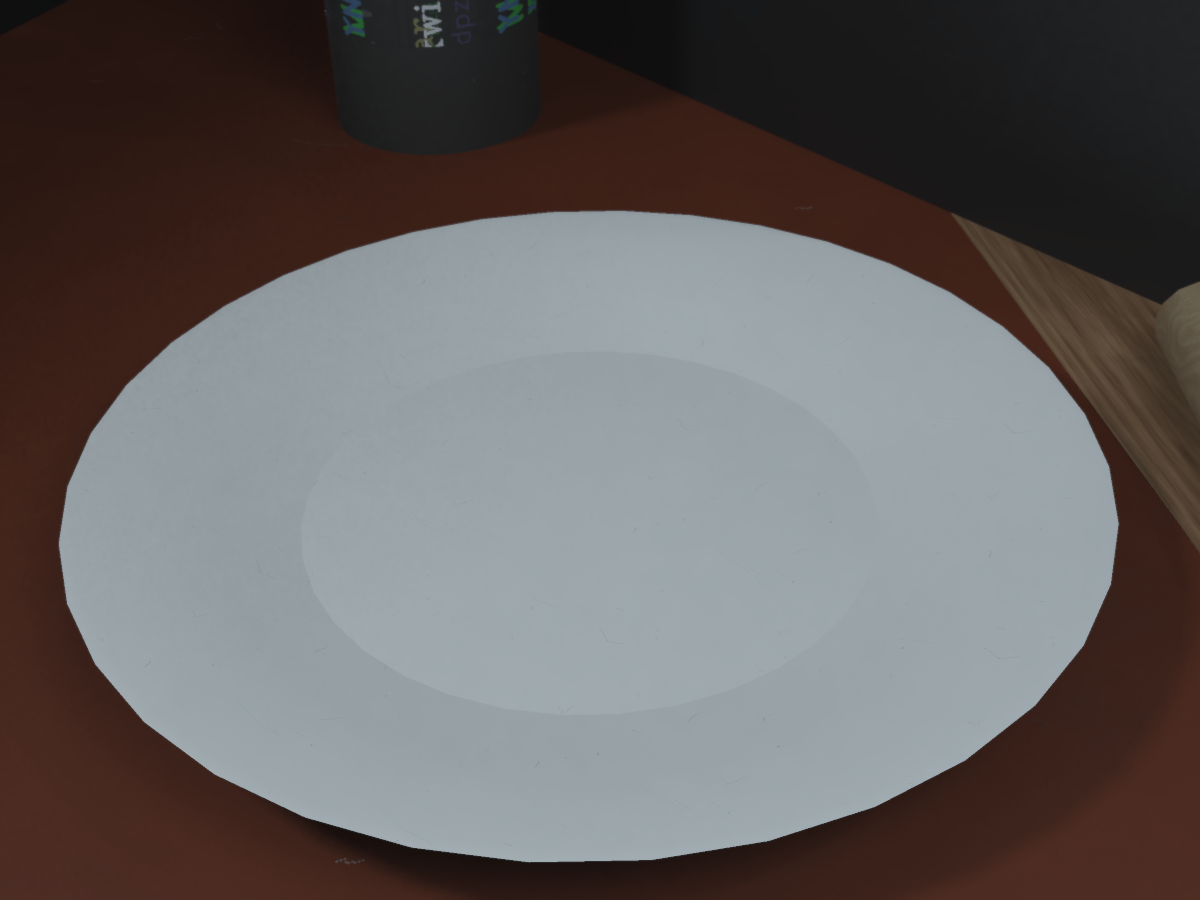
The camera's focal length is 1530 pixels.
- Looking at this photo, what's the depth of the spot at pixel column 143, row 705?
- Approximately 0.300 metres
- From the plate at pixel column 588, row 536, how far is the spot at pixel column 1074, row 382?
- Approximately 0.151 metres
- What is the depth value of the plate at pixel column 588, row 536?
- Approximately 0.367 metres
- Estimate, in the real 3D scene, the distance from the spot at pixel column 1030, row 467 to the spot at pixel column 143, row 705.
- Approximately 0.208 metres
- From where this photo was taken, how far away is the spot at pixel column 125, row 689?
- Approximately 0.304 metres
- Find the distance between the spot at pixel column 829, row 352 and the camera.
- Approximately 0.419 metres
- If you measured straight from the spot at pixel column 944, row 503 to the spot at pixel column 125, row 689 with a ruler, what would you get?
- Approximately 0.191 metres
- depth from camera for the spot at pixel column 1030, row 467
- Approximately 0.366 metres
